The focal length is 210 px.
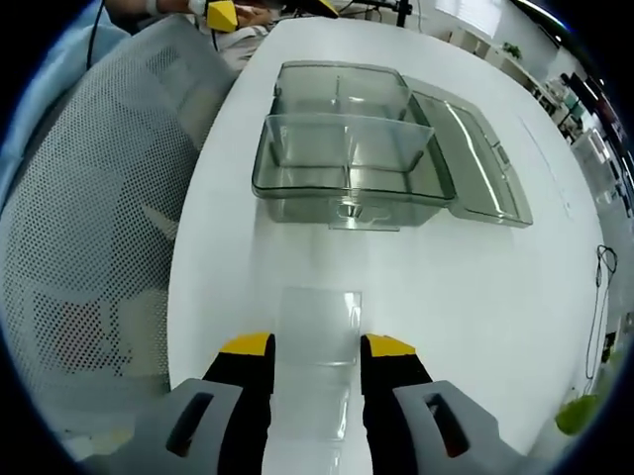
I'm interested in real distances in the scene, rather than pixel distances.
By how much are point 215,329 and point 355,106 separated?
0.238 metres

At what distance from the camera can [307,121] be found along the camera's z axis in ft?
0.376

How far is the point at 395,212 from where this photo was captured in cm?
11.7

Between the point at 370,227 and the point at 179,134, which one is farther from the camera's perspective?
the point at 179,134

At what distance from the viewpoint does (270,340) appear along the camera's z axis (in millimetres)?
97

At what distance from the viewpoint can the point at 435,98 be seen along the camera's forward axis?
0.533 feet

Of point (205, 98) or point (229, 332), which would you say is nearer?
point (229, 332)

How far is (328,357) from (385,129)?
0.494ft

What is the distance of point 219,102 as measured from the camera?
21.1 cm

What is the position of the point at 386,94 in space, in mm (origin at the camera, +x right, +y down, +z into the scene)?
(73, -156, 173)

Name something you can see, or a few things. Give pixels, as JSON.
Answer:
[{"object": "flat clear divider", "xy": [319, 315]}]

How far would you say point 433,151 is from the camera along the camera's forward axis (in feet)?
0.392

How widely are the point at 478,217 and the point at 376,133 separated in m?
0.089

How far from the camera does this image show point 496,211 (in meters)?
0.120

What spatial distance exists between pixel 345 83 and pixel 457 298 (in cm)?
22.2

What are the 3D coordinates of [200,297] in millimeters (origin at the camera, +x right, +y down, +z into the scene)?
(-82, 39, 126)

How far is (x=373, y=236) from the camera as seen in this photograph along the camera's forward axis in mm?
141

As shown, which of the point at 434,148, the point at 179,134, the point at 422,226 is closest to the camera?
the point at 434,148
